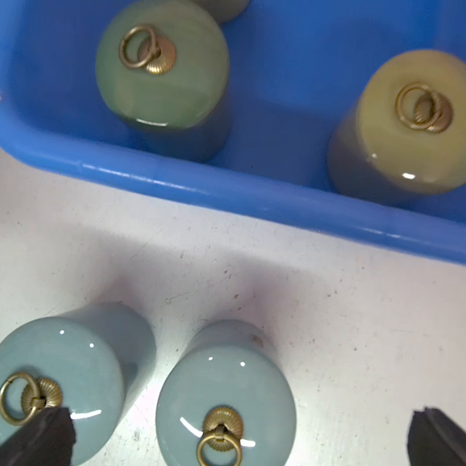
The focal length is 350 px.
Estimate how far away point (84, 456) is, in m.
0.19
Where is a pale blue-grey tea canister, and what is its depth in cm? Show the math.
Pixel: (227, 405)
Endpoints: (159, 444), (286, 382)
Apparent size = sqrt((286 - 159)^2 + (444 - 382)^2) = 141 px
Actual size ≈ 7.7 cm
Depth = focal length * actual size / apparent size = 350 * 7.7 / 141 = 19.1 cm
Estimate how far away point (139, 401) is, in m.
0.28
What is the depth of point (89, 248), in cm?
28.9
